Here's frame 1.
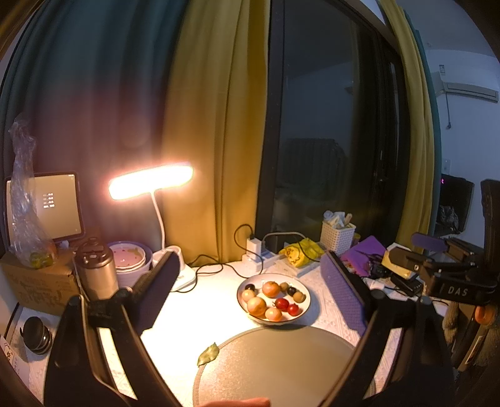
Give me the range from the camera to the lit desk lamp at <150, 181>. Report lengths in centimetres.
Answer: 29.8
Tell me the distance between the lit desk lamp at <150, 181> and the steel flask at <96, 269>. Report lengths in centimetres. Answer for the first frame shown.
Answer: 19.1
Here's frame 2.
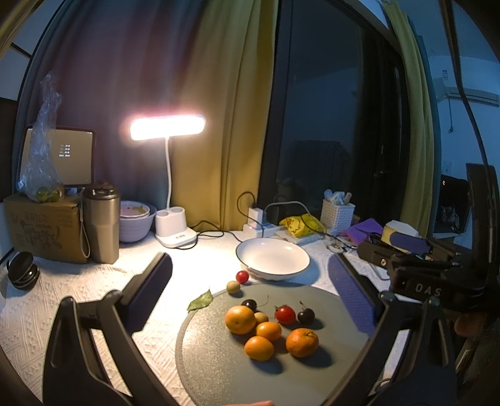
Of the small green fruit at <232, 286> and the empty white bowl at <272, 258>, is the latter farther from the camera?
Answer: yes
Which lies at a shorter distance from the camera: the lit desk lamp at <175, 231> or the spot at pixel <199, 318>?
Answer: spot at pixel <199, 318>
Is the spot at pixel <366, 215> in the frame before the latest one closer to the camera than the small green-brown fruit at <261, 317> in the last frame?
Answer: no
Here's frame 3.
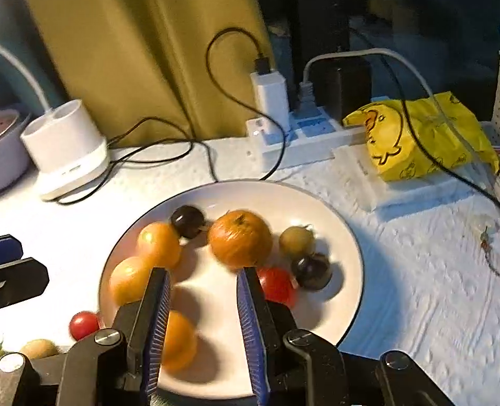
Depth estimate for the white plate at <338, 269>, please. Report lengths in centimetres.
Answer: 21.1
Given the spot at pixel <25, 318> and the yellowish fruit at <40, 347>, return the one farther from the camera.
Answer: spot at pixel <25, 318>
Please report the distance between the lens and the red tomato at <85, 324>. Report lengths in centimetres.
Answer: 18.3
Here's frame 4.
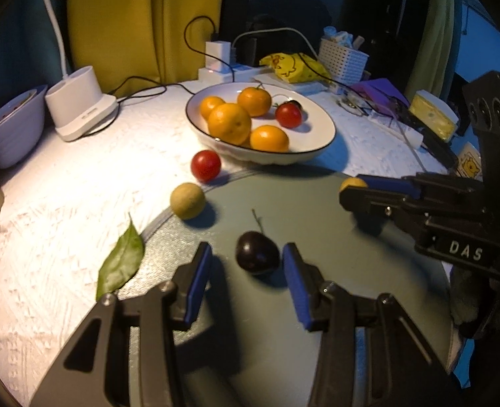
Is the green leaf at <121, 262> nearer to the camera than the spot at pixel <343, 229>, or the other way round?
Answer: green leaf at <121, 262>
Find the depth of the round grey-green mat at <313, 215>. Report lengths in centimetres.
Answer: 16.3
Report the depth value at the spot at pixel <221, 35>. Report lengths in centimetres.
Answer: 33.2
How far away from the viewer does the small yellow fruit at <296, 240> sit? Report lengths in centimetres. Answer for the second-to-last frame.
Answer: 22.1
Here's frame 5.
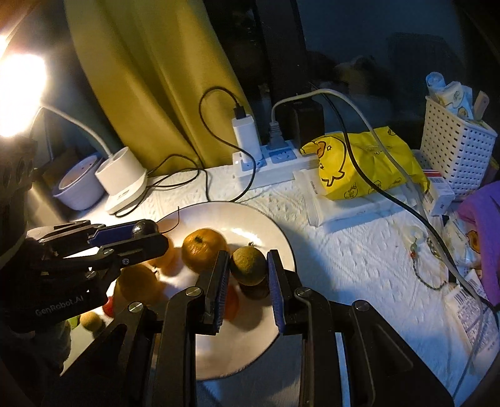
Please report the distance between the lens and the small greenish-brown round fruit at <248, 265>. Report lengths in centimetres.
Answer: 10.9
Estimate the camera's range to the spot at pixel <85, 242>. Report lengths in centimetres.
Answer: 12.4
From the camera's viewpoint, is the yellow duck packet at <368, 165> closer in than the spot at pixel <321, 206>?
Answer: yes
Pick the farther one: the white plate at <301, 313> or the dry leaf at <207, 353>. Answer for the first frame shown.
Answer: white plate
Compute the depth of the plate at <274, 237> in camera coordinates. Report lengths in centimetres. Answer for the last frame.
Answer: 16.4
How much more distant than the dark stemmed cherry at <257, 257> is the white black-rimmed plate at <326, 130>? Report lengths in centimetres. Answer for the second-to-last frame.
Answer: 11.3
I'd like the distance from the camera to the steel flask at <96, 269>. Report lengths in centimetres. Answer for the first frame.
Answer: 24.6
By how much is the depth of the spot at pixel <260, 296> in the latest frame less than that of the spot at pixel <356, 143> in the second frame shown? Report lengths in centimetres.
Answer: 85.5
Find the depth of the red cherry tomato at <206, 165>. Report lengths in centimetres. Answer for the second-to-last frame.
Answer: 15.9
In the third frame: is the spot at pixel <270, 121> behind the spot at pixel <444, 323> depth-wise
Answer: yes
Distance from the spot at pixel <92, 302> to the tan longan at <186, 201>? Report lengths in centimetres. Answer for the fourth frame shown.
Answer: 10.1
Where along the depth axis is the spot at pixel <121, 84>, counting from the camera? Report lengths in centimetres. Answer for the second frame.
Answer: 36.8
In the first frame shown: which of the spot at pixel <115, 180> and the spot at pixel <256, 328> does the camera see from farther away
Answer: spot at pixel <256, 328>
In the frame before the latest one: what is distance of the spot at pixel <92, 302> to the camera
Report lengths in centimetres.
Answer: 9.2
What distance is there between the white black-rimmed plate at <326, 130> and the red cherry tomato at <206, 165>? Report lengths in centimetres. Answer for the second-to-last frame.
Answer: 15.4
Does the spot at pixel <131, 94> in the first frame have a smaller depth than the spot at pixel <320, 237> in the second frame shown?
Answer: yes
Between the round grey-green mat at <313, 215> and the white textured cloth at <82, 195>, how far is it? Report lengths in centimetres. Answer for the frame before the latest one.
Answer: 21.1
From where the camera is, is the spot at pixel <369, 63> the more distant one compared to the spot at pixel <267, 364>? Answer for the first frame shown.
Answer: yes
